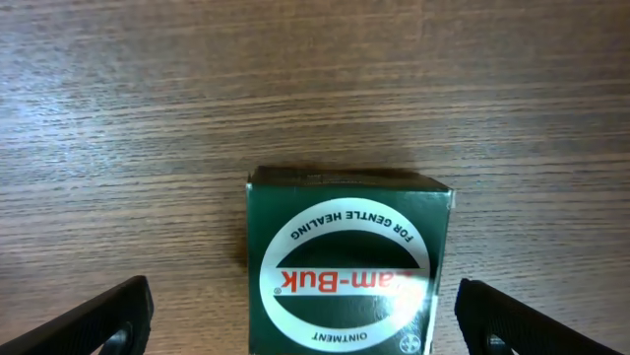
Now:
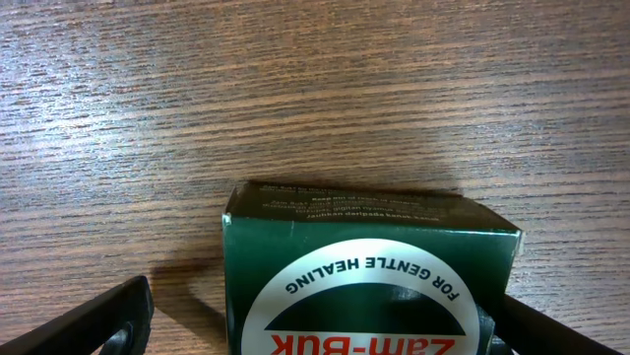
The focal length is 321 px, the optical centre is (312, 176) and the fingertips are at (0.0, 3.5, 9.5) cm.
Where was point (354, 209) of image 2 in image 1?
[337, 180]
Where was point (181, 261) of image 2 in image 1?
[192, 223]
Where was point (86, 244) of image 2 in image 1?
[116, 208]
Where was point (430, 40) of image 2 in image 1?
[381, 60]
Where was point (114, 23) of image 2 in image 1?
[151, 40]
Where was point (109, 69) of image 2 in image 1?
[146, 73]
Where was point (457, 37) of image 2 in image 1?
[400, 58]
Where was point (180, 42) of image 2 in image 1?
[200, 56]
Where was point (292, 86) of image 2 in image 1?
[282, 89]
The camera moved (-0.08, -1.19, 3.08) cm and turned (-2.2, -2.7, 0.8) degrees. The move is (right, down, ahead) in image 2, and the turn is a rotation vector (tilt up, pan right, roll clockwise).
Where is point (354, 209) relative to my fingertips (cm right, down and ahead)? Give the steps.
Match in image 1: (337, 180)
Lens distortion: small
With the camera's turn undone = (337, 180) rotated by (2.2, 2.7, -0.8) degrees = (352, 167)
Shift in y = 167 − 209 = -42 px
Pixels from centre = 167 − 176 = -9 px
Depth = (focal length × move down − pixels from centre × move ahead) ÷ shift = (321 × (-1.19) − (-9) × 3.08) ÷ (-42) = (-381.99 − (-27.72)) ÷ (-42) = -354.27 ÷ (-42) = 8.4 cm
Right of the camera = (x − centre x) × depth ÷ focal length = (354 − 312) × 8.4 ÷ 321 = 1.1 cm
Down from the camera = (y − centre y) × depth ÷ focal length = (209 − 176) × 8.4 ÷ 321 = 0.9 cm
Offset = (right, down, depth) − fingertips = (1.1, 0.9, 8.4) − (0.0, 3.5, 9.5) = (1.1, -2.6, -1.1) cm
Would the fingertips close on that exact spot? no
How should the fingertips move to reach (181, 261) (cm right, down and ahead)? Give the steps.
Match in image 1: (192, 223)
Lens distortion: small
With the camera's turn undone = (192, 223) rotated by (2.2, 2.7, -0.8) degrees = (210, 211)
Shift in y = 211 − 261 = -50 px
Pixels from centre = 211 − 176 = 35 px
Depth = (focal length × move down − pixels from centre × move ahead) ÷ shift = (321 × (-1.19) − 35 × 3.08) ÷ (-50) = (-381.99 − 107.8) ÷ (-50) = -489.79 ÷ (-50) = 9.8 cm
Right of the camera = (x − centre x) × depth ÷ focal length = (181 − 312) × 9.8 ÷ 321 = -4.0 cm
Down from the camera = (y − centre y) × depth ÷ focal length = (261 − 176) × 9.8 ÷ 321 = 2.6 cm
Offset = (right, down, depth) − fingertips = (-4.0, 2.6, 9.8) − (0.0, 3.5, 9.5) = (-4.0, -0.9, 0.3) cm
Would the fingertips close on that exact spot? maybe
